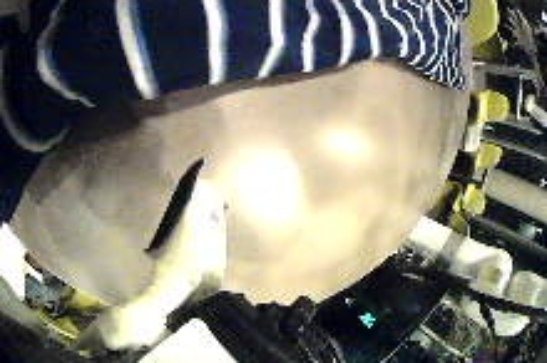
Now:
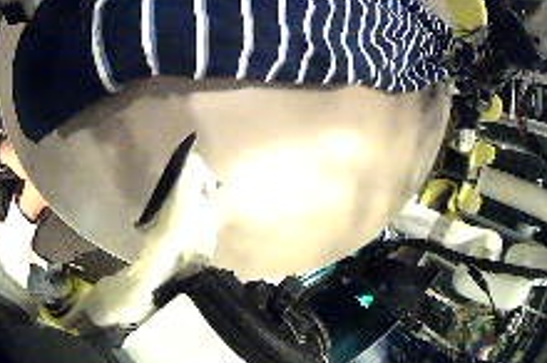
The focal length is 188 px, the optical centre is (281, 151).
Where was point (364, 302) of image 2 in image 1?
[366, 322]
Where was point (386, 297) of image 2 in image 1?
[390, 318]
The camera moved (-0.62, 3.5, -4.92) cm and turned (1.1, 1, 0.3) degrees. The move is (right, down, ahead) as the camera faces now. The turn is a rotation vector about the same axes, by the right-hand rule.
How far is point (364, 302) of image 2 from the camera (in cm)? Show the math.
Match in image 1: (366, 322)
Lens distortion: too large to triangulate
Depth ≈ 36.6 cm
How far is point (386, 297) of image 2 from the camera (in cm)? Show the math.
Match in image 1: (390, 318)
Lens distortion: too large to triangulate
Depth ≈ 33.5 cm
